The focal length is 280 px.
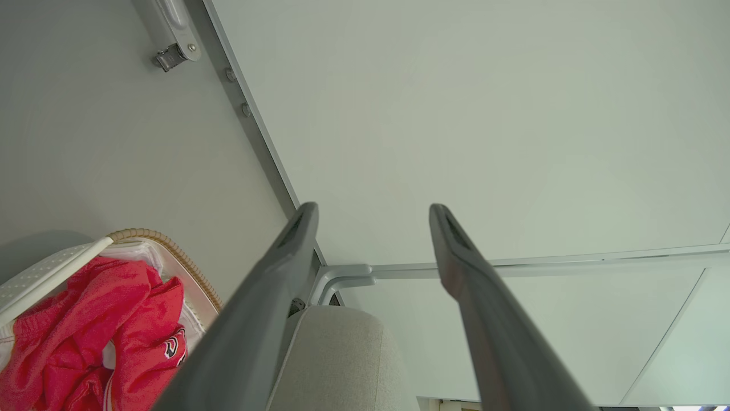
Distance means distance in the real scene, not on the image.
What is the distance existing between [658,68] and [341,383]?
33.30 inches

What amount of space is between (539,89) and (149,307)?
0.737m

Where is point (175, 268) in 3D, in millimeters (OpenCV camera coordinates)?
(-261, 100, 379)

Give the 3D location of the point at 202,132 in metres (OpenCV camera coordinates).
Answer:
(-0.353, -0.139, 0.601)

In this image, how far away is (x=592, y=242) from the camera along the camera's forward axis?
28.61 inches

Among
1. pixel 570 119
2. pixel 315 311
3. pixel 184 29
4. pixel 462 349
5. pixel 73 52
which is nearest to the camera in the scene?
pixel 73 52

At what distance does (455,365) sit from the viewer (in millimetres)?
1209

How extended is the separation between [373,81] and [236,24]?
307 millimetres

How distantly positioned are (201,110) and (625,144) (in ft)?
2.972

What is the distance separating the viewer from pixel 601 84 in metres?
0.509

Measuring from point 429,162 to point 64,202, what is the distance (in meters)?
0.655

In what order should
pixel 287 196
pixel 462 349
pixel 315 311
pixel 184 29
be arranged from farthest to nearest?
pixel 462 349 > pixel 287 196 > pixel 315 311 > pixel 184 29

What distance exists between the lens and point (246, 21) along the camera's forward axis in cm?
56.3

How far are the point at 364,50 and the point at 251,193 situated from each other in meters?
0.450

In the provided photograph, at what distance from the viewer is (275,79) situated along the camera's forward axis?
62.3cm

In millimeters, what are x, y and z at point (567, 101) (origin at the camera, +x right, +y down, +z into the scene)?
(401, -186, 542)

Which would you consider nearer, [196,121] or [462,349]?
[196,121]

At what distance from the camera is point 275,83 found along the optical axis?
2.059ft

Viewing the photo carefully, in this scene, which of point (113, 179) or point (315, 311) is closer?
point (113, 179)

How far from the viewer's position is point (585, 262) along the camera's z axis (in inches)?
30.40

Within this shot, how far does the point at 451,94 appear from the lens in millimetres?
580

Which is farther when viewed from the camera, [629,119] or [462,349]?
[462,349]

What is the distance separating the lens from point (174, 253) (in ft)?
1.191
